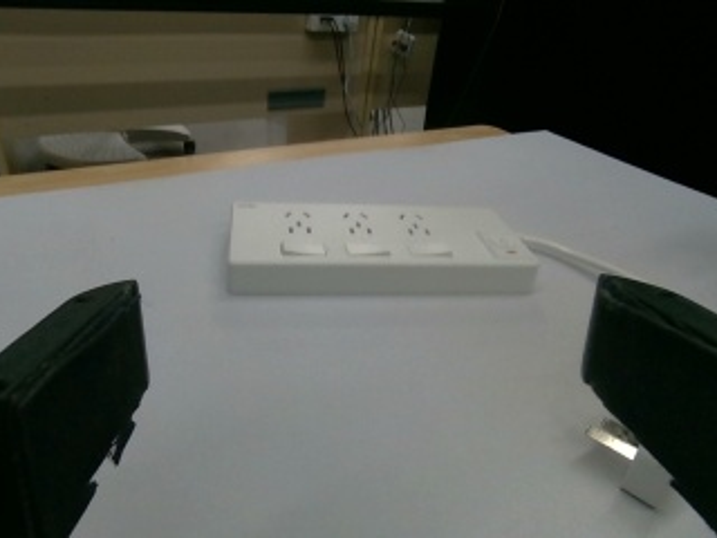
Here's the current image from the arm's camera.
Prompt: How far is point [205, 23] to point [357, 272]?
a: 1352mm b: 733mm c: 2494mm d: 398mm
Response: a

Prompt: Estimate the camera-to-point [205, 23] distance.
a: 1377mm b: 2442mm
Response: a

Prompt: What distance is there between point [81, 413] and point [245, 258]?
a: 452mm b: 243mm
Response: b

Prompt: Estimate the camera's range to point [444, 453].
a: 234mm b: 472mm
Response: a

